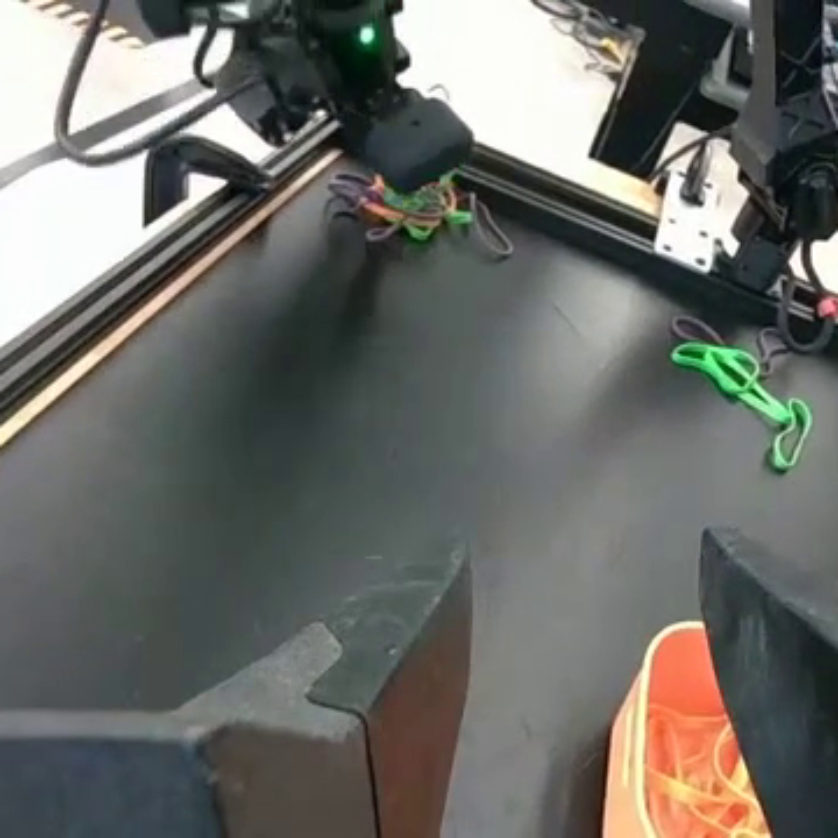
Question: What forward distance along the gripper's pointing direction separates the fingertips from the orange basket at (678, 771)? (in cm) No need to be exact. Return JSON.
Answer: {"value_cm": 15}

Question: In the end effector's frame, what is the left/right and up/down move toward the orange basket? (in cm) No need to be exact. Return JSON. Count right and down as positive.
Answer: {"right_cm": 6, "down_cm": 19}

